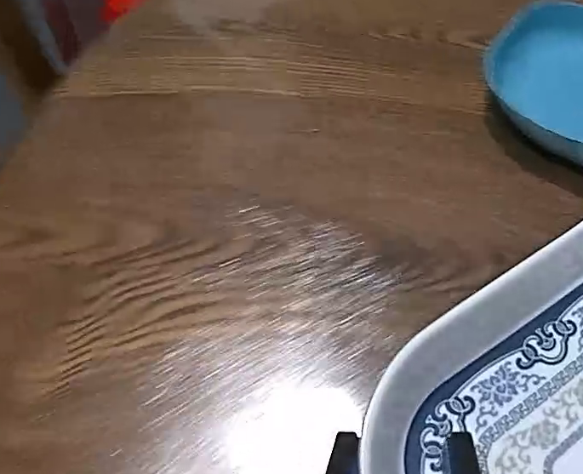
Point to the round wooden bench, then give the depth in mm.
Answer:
(206, 237), 217 mm

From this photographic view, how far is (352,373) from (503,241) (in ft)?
0.28

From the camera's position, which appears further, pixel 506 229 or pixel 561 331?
pixel 506 229

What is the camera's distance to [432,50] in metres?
0.28

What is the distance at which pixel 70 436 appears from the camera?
17.4 cm

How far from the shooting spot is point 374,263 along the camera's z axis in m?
0.20

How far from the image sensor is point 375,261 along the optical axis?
8.03 inches

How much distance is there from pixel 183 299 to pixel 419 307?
0.09 metres

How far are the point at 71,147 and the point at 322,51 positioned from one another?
5.71 inches

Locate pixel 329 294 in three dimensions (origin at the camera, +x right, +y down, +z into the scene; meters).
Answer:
(0.015, 0.022, 0.197)

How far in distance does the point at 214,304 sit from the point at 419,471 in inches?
4.10

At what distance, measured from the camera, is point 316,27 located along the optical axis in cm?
29.9

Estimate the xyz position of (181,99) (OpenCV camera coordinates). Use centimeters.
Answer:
(-6.0, -7.3, 26.9)

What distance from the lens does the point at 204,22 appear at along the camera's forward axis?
31.3 cm

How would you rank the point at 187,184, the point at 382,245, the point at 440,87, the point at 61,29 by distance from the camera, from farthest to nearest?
the point at 61,29 > the point at 440,87 > the point at 187,184 > the point at 382,245

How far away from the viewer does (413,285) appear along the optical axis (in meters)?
0.20

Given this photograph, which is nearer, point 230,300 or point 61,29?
point 230,300

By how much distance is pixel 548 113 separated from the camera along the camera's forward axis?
0.792 ft
